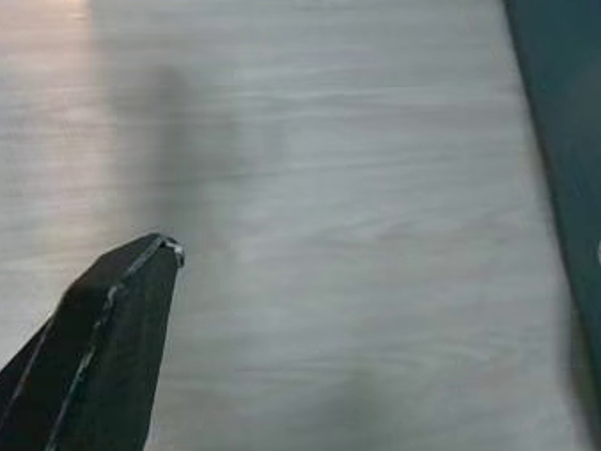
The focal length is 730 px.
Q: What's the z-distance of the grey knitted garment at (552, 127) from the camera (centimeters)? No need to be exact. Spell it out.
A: not in this picture
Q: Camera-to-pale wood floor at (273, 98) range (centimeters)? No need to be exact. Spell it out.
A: eighty-three centimetres
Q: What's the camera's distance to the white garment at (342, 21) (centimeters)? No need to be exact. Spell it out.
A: not visible
